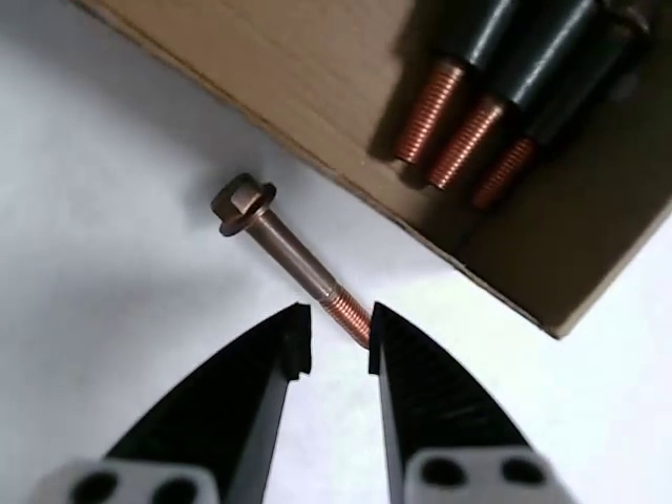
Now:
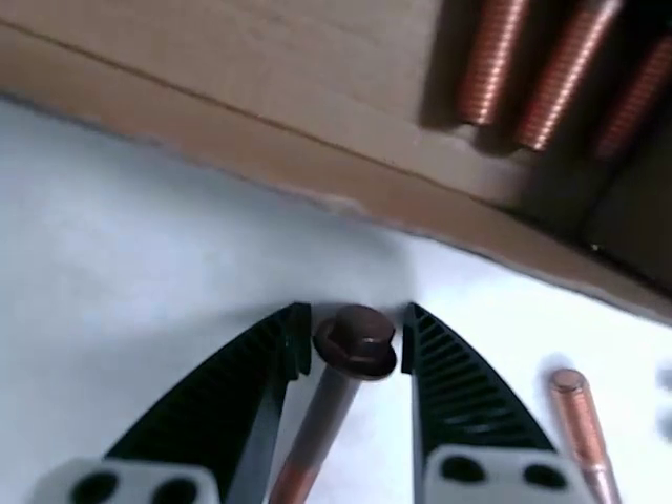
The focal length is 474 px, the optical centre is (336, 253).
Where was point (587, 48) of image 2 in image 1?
[479, 133]
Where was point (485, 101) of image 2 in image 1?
[414, 148]
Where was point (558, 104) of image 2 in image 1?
[457, 162]
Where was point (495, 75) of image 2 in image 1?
[423, 133]
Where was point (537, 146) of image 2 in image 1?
[439, 185]
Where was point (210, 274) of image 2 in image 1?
[185, 224]
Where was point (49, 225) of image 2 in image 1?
[62, 152]
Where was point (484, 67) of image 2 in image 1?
[417, 126]
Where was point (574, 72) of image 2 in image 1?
[470, 145]
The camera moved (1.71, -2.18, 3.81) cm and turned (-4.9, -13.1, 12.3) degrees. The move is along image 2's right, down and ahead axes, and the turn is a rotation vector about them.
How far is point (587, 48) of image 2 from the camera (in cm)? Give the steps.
Same point in image 1: (479, 133)
Lens distortion: small
Without the rotation = (479, 133) rotated by (4.9, 13.1, -12.3) degrees = (575, 30)
Shift in y = 30 - 48 = -18 px
Pixels from centre = 30 - 253 = -223 px
Depth = (focal length * move down - pixels from centre * move ahead) / shift = (474 * (-2.18) - (-223) * 3.81) / (-18) = (-1033.32 - (-849.63)) / (-18) = -183.69 / (-18) = 10.2 cm
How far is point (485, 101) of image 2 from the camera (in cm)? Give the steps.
Same point in image 1: (414, 148)
Lens distortion: small
Without the rotation = (414, 148) rotated by (4.9, 13.1, -12.3) degrees = (503, 69)
Shift in y = 69 - 101 = -32 px
Pixels from centre = 69 - 253 = -184 px
Depth = (focal length * move down - pixels from centre * move ahead) / shift = (474 * (-2.18) - (-184) * 3.81) / (-32) = (-1033.32 - (-701.04)) / (-32) = -332.28 / (-32) = 10.4 cm
